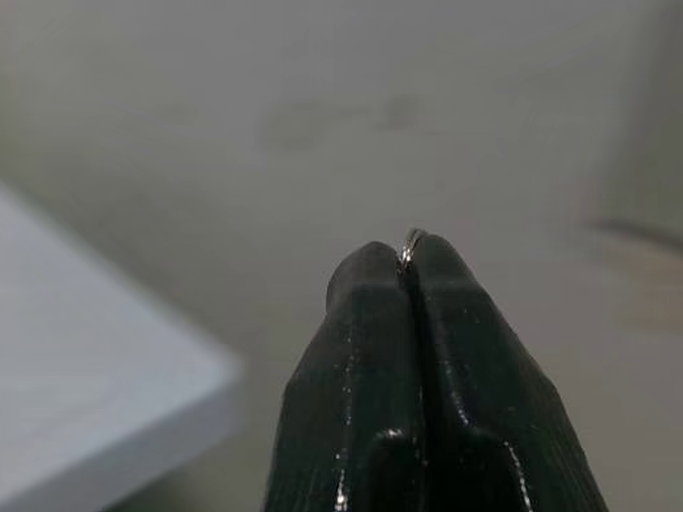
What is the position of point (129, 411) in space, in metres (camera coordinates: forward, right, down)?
(0.307, -0.120, 0.088)

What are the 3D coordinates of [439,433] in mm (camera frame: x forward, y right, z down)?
(61, 11, 20)

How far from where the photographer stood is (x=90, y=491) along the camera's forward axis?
28.3 centimetres

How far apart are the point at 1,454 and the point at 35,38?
73.4 centimetres

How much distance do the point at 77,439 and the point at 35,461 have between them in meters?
0.021

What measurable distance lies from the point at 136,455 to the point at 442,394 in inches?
11.17

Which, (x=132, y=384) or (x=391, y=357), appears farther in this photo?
(x=132, y=384)

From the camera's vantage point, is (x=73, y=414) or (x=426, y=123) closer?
(x=73, y=414)

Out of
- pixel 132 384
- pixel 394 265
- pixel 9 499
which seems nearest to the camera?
pixel 394 265

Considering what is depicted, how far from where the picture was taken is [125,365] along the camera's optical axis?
1.138 ft

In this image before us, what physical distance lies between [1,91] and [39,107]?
0.107 meters

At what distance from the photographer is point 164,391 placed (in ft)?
1.062

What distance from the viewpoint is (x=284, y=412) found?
0.061 meters

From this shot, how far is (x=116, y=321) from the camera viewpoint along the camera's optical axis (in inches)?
15.51

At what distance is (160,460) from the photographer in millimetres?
311

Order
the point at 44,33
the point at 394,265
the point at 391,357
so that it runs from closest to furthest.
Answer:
the point at 391,357
the point at 394,265
the point at 44,33

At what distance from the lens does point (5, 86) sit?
2.828 ft

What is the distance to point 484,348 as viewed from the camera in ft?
0.214

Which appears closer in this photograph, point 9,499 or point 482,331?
point 482,331

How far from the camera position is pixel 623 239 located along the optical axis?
295mm

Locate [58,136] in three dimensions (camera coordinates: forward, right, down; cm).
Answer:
(82.2, -44.0, -18.7)

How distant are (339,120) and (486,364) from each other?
38.2 cm

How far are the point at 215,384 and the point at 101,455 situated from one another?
0.073 metres
